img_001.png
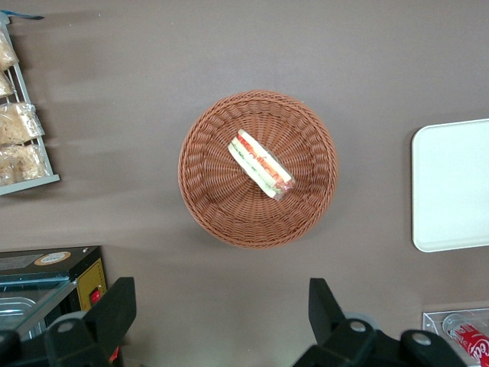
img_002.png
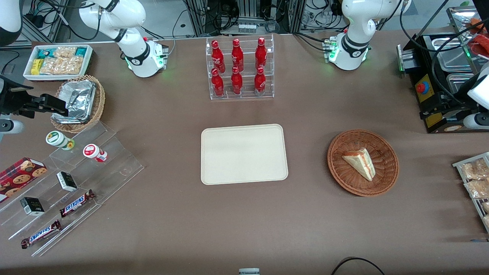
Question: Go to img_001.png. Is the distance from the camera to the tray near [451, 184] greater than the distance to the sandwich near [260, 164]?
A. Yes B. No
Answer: A.

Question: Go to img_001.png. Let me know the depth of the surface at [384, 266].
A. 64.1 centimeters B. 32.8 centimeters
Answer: A.

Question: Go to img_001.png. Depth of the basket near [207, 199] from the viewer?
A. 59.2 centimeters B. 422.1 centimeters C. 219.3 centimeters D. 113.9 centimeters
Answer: A.

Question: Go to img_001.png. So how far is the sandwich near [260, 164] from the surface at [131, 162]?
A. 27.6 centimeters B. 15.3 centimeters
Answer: A.

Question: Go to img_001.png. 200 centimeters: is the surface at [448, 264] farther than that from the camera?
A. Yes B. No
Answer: B.

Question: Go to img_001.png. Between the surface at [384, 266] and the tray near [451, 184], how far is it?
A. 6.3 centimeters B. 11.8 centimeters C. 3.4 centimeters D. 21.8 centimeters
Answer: D.

